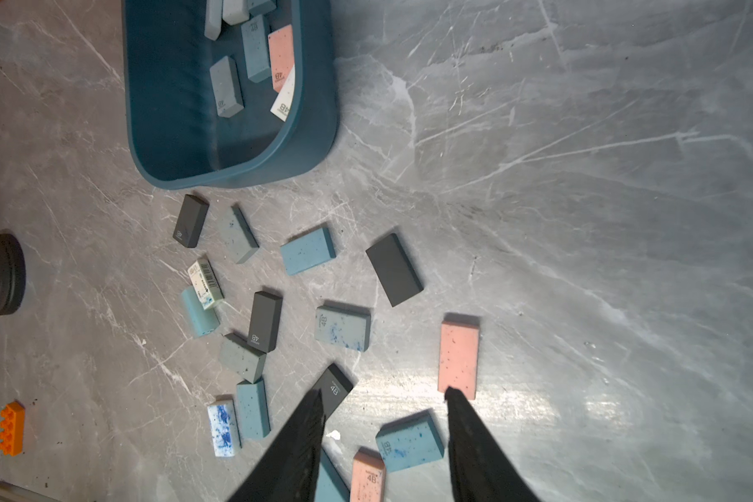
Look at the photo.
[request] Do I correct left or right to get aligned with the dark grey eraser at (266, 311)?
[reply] left
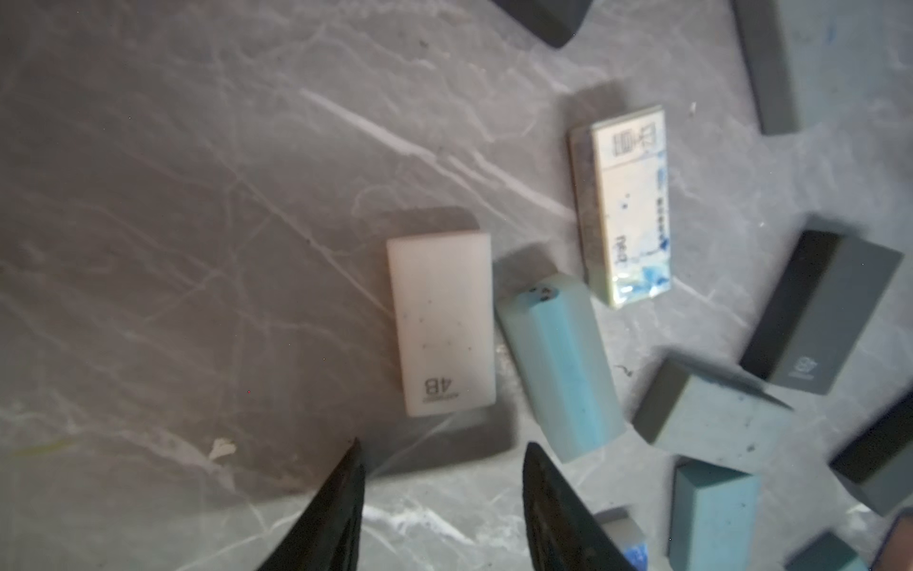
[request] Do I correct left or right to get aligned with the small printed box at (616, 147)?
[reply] right
